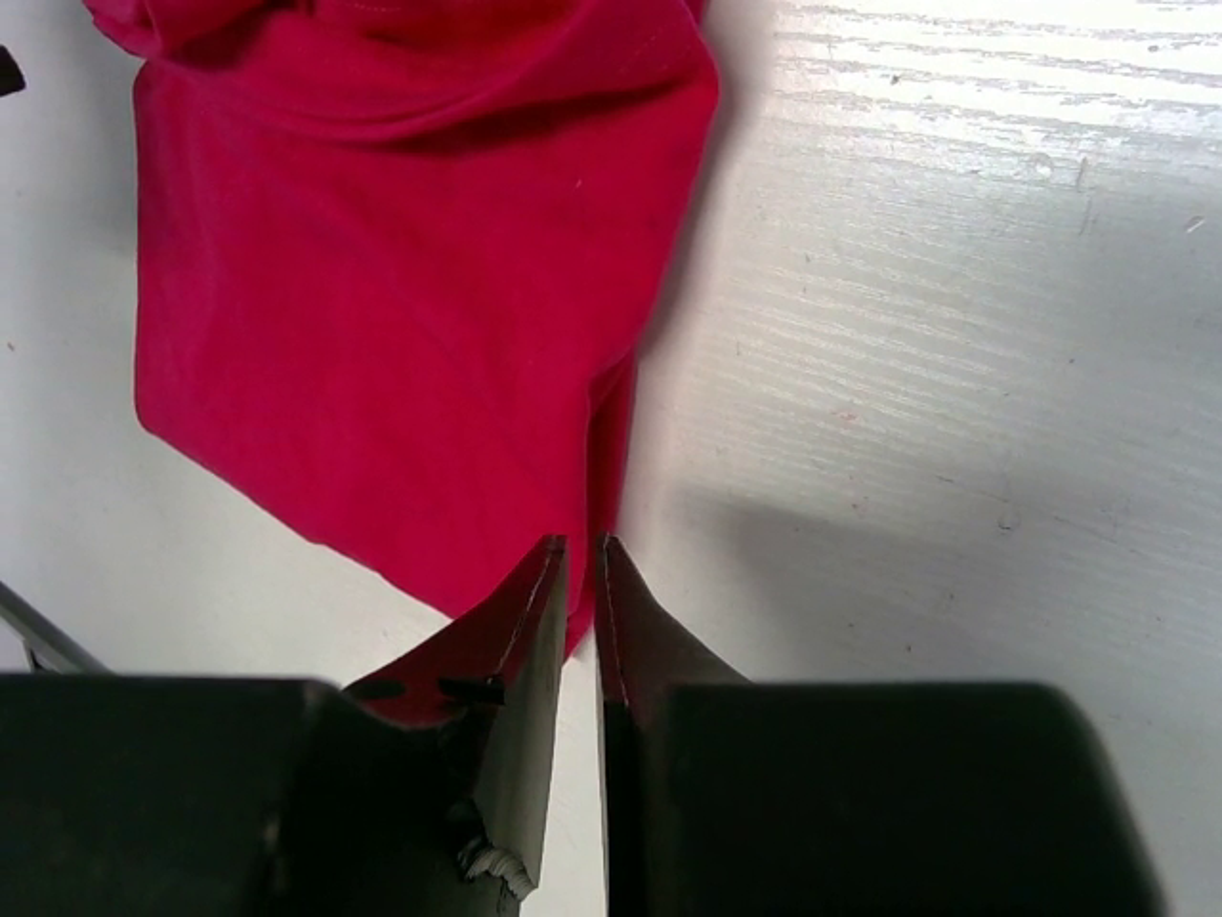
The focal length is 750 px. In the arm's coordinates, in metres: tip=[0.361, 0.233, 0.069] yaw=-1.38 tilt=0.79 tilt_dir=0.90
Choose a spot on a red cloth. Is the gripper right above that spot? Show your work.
Red cloth: at (413, 205)
Where the gripper would land: (703, 479)
Gap right in the image ≈ -0.077 m
Gap up in the image ≈ 0.067 m
Image right, in the arm's axes = (cos(yaw), sin(yaw)) = (cos(-1.38), sin(-1.38)) = (0.190, -0.982)
Image up, in the arm's axes = (-sin(yaw), cos(yaw)) = (0.982, 0.190)
Move = gap right × image right + gap up × image up = -0.077 × (0.190, -0.982) + 0.067 × (0.982, 0.190) = (0.051, 0.088) m
Goal = tip + move = (0.361, 0.233) + (0.051, 0.088) = (0.412, 0.321) m
Length of the move = √(0.051² + 0.088²) = 0.102 m
Lined up (within 0.02 m)? 0.102 ≥ 0.02, so no
